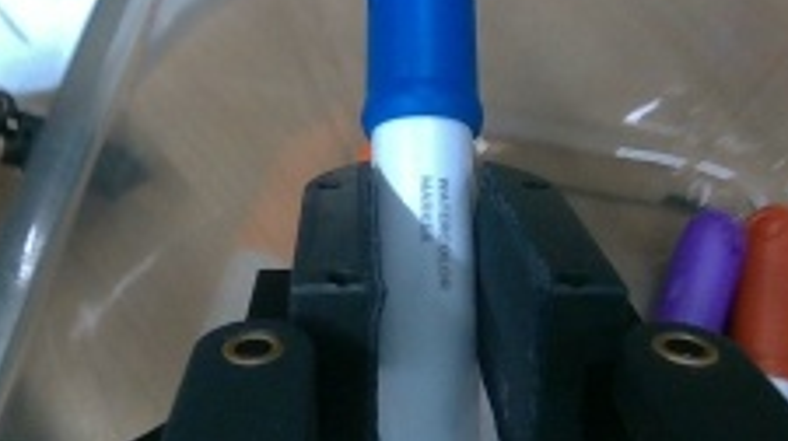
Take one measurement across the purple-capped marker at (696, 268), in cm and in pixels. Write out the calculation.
Real span ≈ 1.7 cm
Opposite edges: (671, 261), (735, 279)
Apparent span = √((735 - 671)² + (279 - 261)²) = 66 px
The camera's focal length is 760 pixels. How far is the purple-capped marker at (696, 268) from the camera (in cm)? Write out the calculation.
Distance from the camera = focal length × real span / apparent span = 760 × 1.7 / 66 = 19.6 cm
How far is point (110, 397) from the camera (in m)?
0.231
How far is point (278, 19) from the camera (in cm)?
26.6
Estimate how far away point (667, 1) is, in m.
0.247
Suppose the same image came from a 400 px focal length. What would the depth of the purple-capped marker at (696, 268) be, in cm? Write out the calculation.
Distance from the camera = focal length × real span / apparent span = 400 × 1.7 / 66 = 10.3 cm
